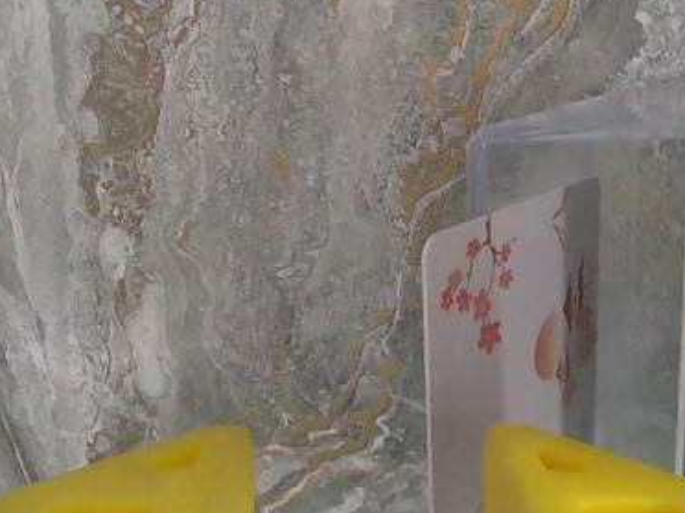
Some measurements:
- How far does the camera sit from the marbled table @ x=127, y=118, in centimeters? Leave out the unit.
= 20.8
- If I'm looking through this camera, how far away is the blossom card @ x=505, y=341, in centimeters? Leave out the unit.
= 11.7
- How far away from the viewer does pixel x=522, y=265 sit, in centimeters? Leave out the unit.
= 11.7
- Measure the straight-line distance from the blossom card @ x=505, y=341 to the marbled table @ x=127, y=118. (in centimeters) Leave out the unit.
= 13.8
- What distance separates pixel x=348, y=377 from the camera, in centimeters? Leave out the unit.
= 20.5
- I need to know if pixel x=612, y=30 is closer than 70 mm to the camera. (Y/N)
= N
